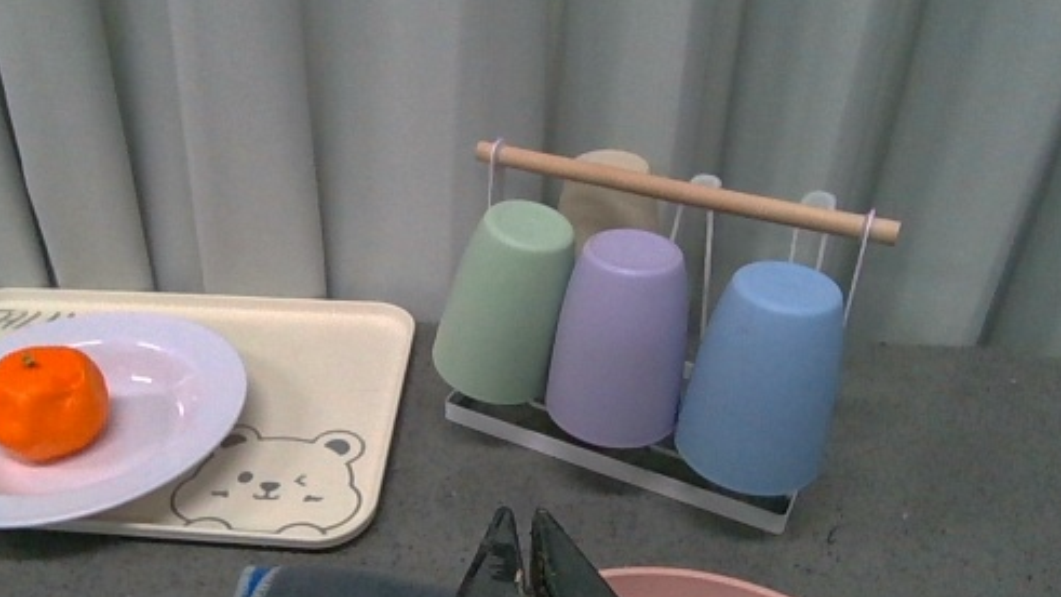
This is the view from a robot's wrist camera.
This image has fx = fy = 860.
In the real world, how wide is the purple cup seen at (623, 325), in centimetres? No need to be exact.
7
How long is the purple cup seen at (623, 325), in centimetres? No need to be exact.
12
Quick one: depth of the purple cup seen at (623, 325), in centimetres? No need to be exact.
45
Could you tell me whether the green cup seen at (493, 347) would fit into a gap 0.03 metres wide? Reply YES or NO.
NO
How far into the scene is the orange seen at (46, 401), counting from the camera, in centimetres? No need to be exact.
53
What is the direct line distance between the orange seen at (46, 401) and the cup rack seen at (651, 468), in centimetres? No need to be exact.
37
